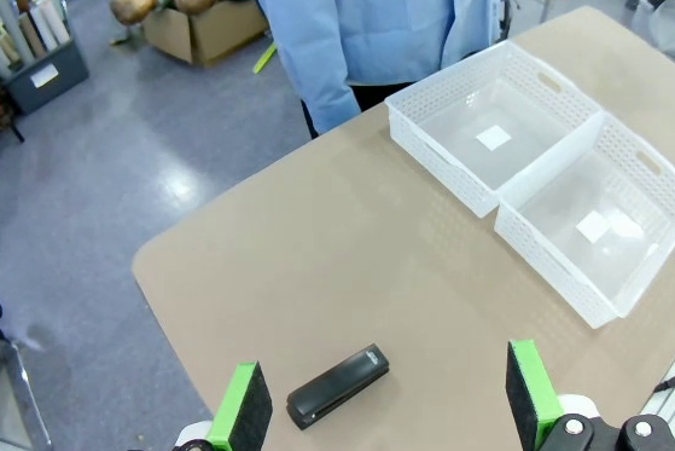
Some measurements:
### Quick question, how long is the stapler?
117 mm.

